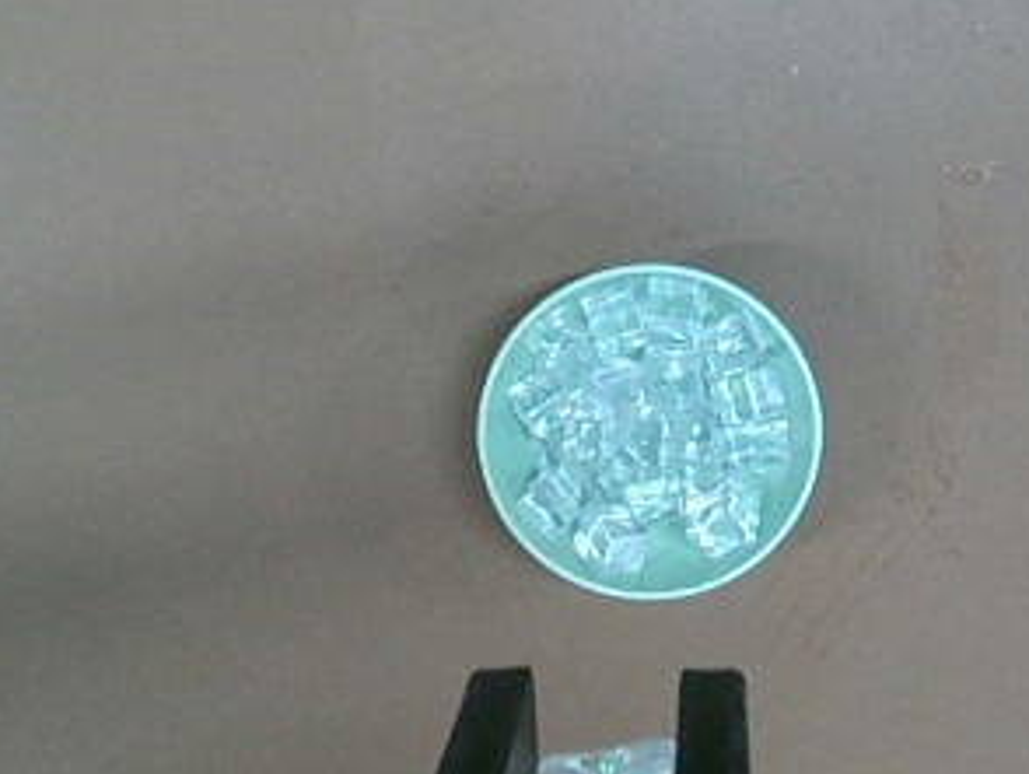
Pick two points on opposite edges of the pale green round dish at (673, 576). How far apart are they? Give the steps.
Real size ≈ 13.5 cm
Edges: (477, 432), (820, 432)
Size in pixels = 820 - 477 = 343 px
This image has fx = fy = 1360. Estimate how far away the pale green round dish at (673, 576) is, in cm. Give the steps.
Depth = focal length * real size / size in pixels = 1360 * 13.5 / 343 = 53.5 cm
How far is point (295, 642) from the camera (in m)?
0.591
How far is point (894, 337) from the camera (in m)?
0.579
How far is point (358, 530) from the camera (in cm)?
58.5
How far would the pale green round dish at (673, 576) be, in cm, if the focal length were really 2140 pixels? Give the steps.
Depth = focal length * real size / size in pixels = 2140 * 13.5 / 343 = 84.2 cm
